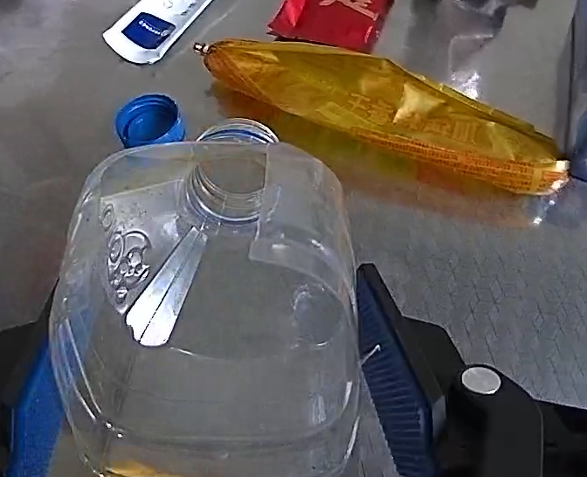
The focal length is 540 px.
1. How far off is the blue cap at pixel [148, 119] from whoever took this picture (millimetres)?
253 millimetres.
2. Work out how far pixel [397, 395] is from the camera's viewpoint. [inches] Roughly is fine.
4 inches.
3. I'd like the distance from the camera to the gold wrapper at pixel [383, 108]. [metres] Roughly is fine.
0.25 metres.
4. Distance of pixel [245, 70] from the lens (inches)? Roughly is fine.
10 inches.
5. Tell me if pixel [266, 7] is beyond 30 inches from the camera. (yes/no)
No.
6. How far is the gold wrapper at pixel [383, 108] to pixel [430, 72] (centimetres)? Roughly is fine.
4 centimetres.
